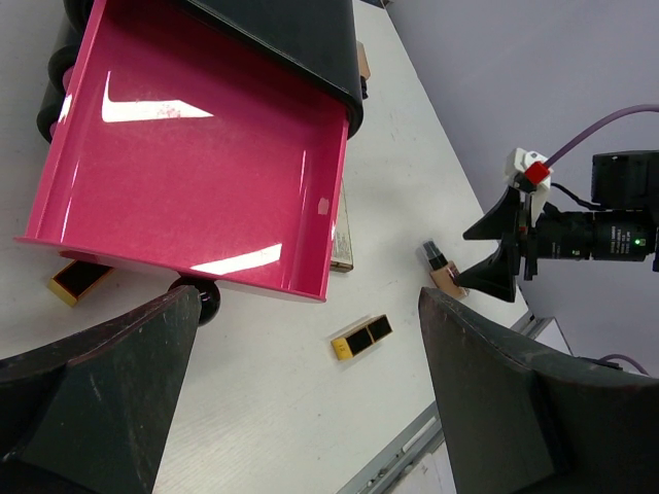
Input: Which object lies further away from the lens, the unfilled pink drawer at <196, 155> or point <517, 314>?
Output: point <517, 314>
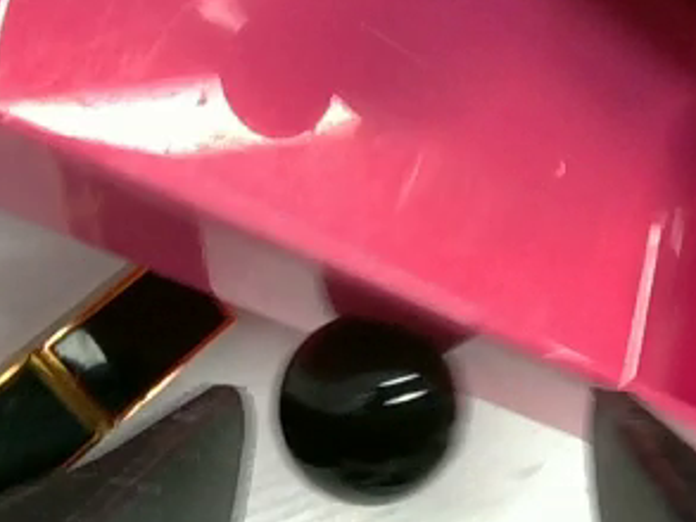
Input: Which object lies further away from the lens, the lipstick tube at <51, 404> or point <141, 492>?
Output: the lipstick tube at <51, 404>
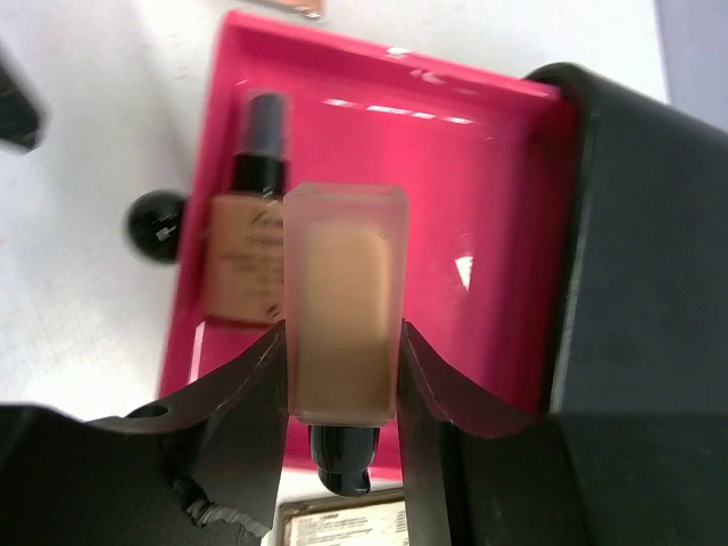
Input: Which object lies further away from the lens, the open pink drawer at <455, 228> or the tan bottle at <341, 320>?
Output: the open pink drawer
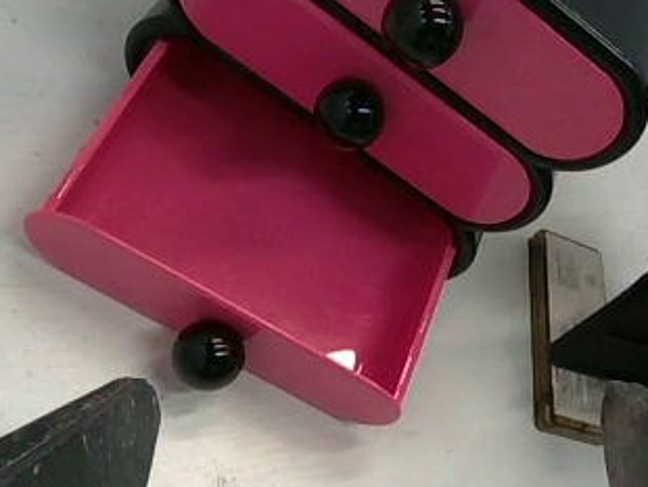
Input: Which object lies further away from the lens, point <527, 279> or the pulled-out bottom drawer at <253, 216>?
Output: point <527, 279>
